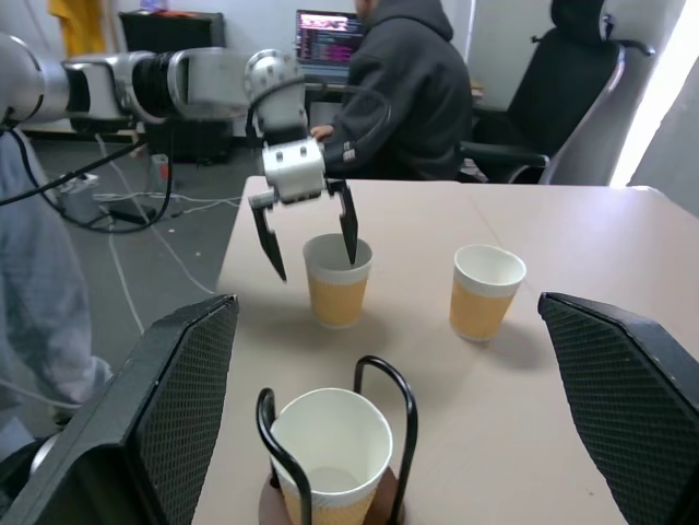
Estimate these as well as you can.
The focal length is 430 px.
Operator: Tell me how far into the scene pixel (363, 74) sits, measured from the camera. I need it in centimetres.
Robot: I'd say 118.8 centimetres.
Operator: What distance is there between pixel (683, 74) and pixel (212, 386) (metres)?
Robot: It comes to 1.326 metres.
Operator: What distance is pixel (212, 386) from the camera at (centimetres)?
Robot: That's 8.5 centimetres.
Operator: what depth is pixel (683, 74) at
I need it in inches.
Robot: 39.6 inches or so.
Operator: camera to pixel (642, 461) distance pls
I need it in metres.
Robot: Pixel (642, 461) sits about 0.069 metres away.
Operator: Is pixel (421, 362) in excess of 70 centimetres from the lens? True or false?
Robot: false
